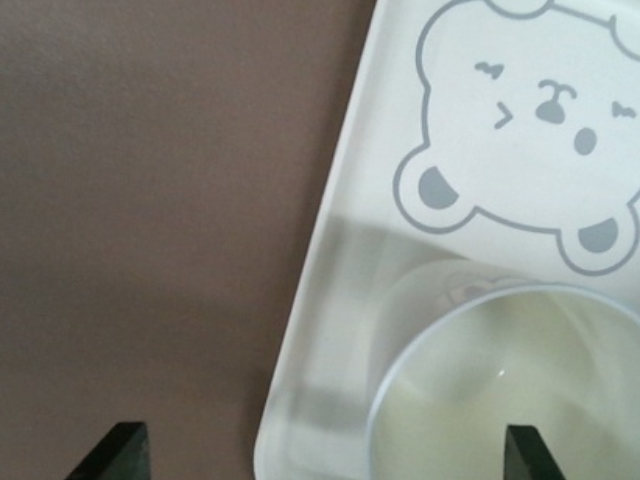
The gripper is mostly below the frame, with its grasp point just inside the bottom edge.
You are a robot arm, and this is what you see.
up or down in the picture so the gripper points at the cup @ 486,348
Direction: up.
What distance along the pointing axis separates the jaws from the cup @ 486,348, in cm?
About 5.7 centimetres.
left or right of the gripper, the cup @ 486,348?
Right, judging by the image.
